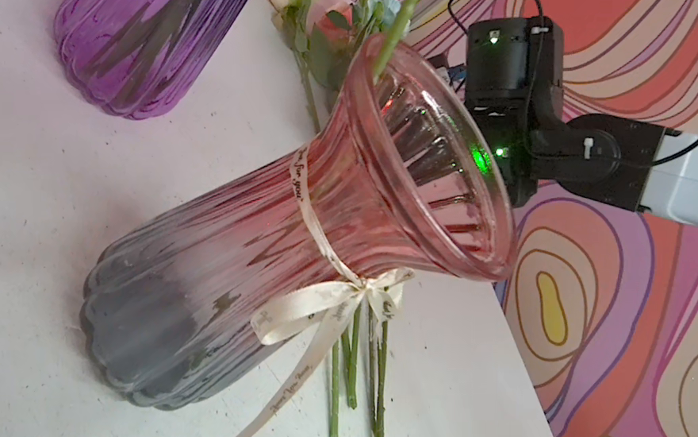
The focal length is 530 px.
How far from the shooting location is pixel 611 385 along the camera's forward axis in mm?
780

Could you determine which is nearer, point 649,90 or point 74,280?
point 74,280

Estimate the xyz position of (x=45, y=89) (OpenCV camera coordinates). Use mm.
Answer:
(-206, -82, 327)

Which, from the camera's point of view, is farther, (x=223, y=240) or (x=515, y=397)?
(x=515, y=397)

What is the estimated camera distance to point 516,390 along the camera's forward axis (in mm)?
724

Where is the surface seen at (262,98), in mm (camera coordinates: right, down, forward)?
(-92, -115, 536)

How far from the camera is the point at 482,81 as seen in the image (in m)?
0.462

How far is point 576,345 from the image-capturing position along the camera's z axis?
0.807 metres

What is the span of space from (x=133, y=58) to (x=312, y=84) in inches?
12.74

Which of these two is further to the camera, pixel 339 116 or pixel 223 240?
pixel 223 240

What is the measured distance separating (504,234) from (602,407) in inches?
25.64

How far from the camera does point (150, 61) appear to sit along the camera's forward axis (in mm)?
335

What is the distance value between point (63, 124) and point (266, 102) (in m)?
0.242

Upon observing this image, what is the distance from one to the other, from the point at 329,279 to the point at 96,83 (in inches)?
9.04

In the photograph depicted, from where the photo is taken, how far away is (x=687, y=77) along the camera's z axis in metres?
0.760

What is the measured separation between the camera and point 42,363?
0.260 m

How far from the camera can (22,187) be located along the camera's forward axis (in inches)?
11.31

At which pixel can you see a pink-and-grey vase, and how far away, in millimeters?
[274, 262], 222 millimeters
